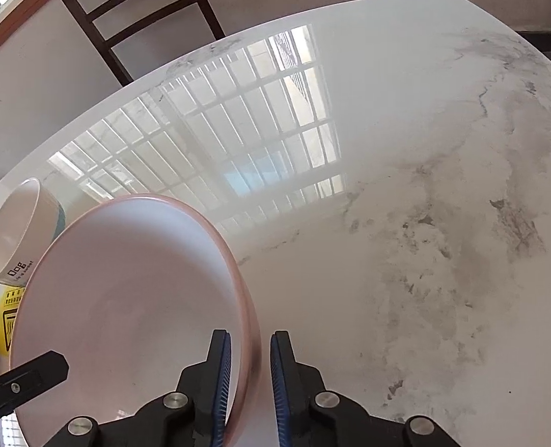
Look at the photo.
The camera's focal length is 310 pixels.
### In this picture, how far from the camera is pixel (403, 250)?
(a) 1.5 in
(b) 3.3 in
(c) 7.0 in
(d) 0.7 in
c

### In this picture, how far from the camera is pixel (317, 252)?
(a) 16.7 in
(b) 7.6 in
b

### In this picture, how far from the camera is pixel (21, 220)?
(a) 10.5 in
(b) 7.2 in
a

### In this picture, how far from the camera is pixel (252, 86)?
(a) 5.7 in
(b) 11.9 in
b

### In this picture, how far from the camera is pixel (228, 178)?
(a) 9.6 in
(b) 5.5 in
a

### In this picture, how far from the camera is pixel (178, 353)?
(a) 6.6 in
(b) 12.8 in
a

